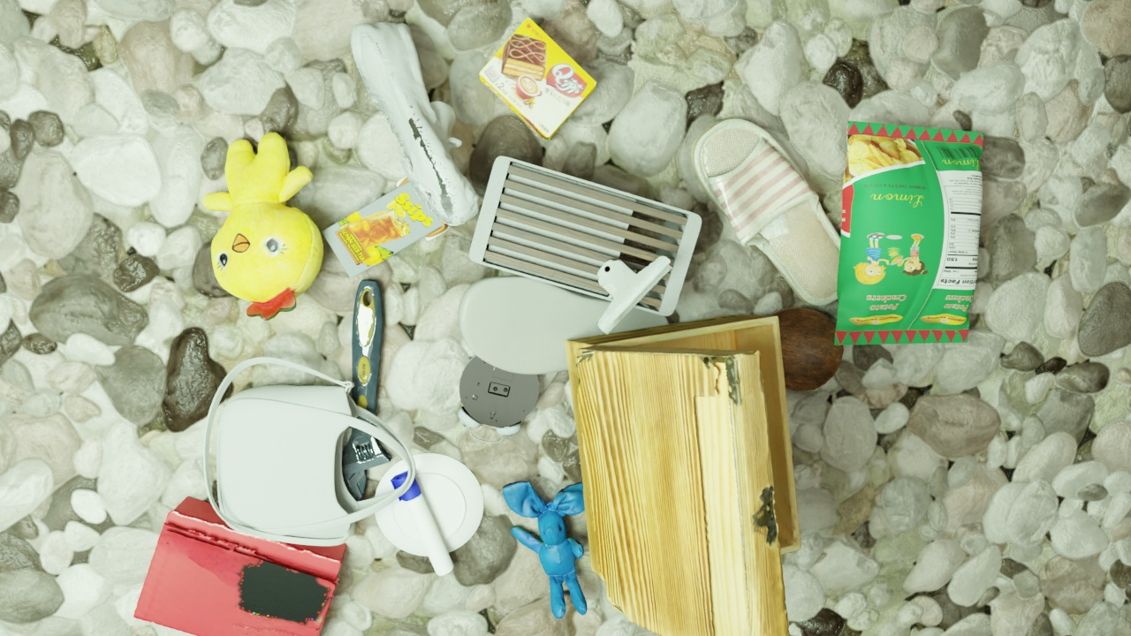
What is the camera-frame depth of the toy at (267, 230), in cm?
89.7
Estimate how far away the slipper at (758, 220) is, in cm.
95.9
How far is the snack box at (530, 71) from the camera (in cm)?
90.6
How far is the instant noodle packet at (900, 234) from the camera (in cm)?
94.9
